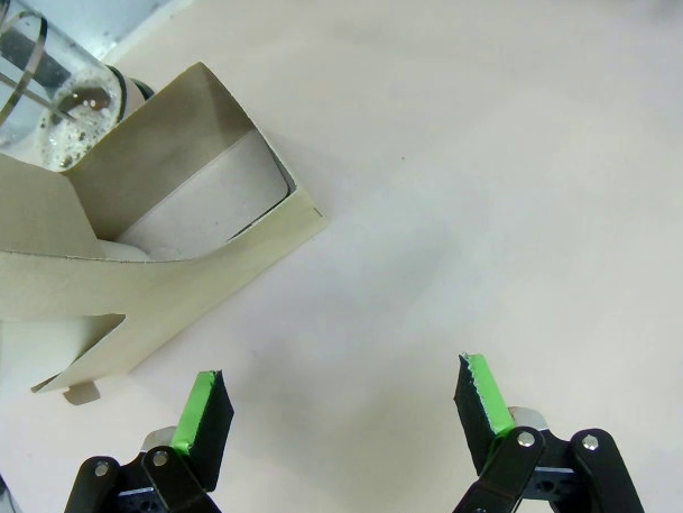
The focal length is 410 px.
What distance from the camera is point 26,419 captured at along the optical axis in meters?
0.261

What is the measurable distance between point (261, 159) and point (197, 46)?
0.118m

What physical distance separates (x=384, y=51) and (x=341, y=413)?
238mm

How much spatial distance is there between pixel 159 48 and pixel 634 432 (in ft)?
1.496

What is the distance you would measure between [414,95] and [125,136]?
0.577ft

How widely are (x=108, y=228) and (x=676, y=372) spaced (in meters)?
0.405

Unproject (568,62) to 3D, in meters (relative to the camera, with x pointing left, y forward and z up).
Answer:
(-0.163, 0.238, 0.140)

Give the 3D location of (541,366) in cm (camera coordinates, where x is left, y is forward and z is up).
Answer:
(-12.2, 22.1, -6.6)

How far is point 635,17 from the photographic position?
234 mm

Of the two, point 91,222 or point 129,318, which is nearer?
point 129,318

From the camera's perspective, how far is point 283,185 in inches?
9.92

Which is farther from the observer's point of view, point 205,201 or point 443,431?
point 205,201

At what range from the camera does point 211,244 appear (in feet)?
0.833

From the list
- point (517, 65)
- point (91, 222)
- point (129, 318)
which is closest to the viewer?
point (129, 318)

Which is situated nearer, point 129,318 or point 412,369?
point 129,318

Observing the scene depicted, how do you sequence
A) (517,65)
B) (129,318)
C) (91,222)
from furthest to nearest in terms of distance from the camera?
(517,65) → (91,222) → (129,318)

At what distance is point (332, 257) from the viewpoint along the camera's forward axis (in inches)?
9.60

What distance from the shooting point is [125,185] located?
0.705ft

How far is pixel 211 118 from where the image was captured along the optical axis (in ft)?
0.698

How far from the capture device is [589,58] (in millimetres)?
236

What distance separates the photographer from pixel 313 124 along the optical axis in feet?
0.835

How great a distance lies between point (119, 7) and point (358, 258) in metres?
0.288

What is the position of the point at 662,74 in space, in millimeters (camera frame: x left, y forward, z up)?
(-256, 227, 146)
